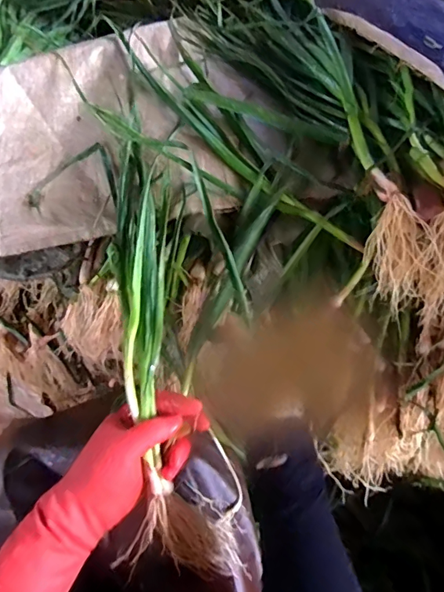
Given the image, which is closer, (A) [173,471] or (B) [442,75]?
(A) [173,471]

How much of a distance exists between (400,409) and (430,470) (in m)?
0.226

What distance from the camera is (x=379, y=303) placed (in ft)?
1.593

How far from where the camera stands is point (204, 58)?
637 millimetres

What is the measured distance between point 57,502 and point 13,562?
0.047m

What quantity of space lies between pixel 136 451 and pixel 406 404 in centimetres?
27.0

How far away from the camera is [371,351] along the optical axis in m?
0.492

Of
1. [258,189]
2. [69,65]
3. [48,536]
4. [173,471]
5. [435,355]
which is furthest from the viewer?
[69,65]

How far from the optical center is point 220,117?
563 millimetres

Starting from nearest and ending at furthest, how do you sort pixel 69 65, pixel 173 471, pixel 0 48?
pixel 173 471
pixel 69 65
pixel 0 48

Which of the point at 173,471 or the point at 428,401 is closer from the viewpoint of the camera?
the point at 173,471

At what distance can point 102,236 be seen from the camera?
0.538 meters

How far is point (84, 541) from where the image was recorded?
393 mm

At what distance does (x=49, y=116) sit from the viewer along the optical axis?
601 mm

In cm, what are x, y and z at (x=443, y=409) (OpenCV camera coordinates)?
(22.4, 11.4, 46.1)

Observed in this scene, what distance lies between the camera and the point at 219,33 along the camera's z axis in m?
0.700

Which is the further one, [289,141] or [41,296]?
[41,296]

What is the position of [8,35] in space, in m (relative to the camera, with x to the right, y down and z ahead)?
(-0.332, -0.406, 0.699)

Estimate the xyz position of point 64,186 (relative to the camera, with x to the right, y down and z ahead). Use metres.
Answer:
(-0.195, -0.136, 0.566)

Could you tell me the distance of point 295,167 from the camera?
1.735 feet

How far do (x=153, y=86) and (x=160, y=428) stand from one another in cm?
44.1

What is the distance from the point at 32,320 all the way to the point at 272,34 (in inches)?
21.09

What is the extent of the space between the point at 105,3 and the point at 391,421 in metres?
0.816
